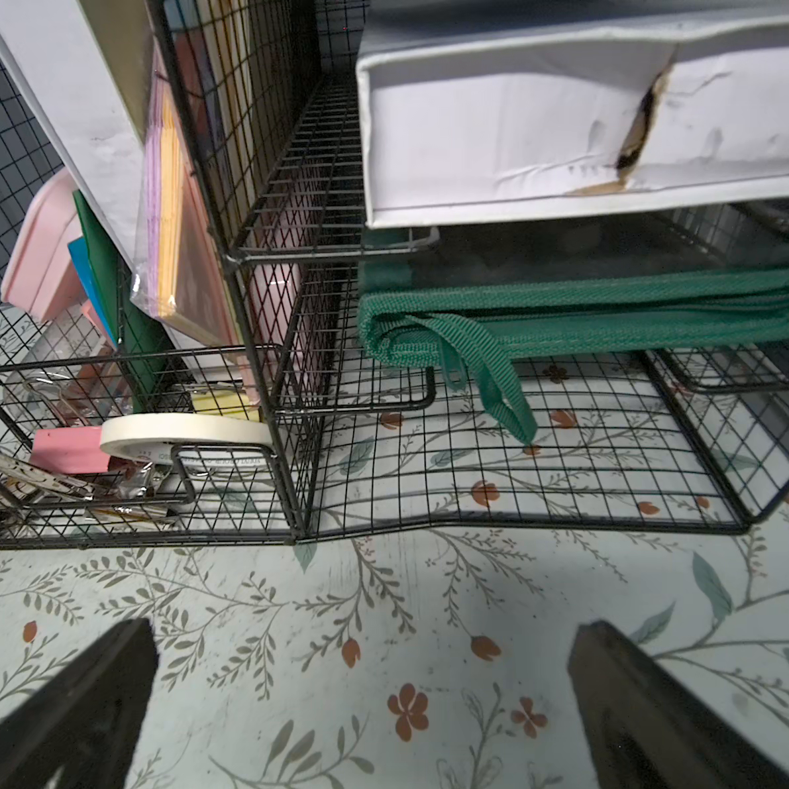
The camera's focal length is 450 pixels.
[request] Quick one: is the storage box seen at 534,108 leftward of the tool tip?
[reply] no
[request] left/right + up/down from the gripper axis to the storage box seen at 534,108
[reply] 4.5 centimeters to the right / 9.8 centimeters up
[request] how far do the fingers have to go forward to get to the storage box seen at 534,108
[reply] about 8.1 centimeters
